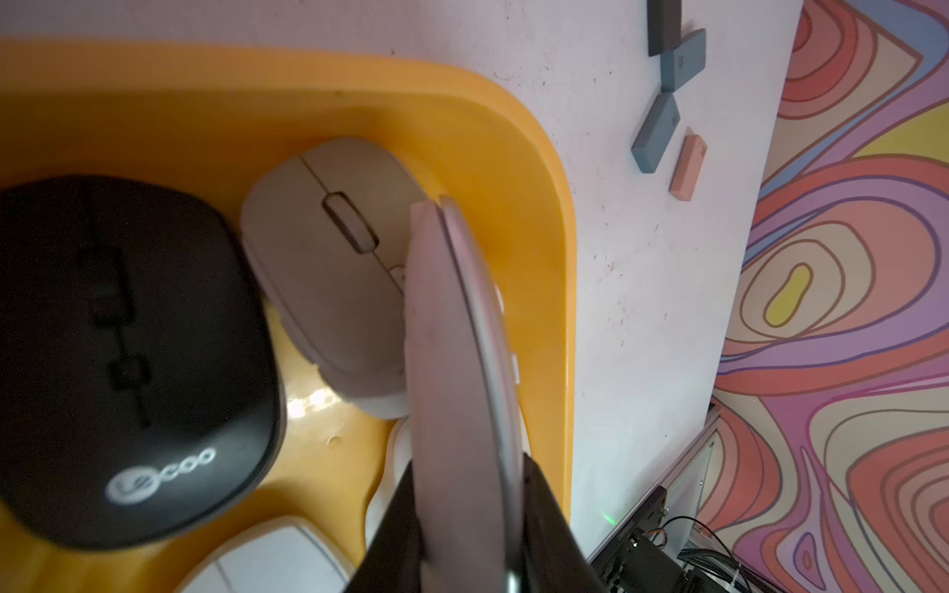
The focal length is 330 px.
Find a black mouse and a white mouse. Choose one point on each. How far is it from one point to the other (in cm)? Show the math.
Black mouse: pixel (143, 404), depth ≈ 8.2 cm
White mouse: pixel (324, 215), depth ≈ 9.8 cm
Gap in the image plane ≈ 6.0 cm
Depth gap = 9.8 − 8.2 = 1.6 cm
Straight-line distance = √(gap in the image plane² + depth gap²) = √(6.0² + 1.6²) = 6.2 cm
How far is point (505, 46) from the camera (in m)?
0.153
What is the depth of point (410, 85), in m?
0.066
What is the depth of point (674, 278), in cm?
33.2
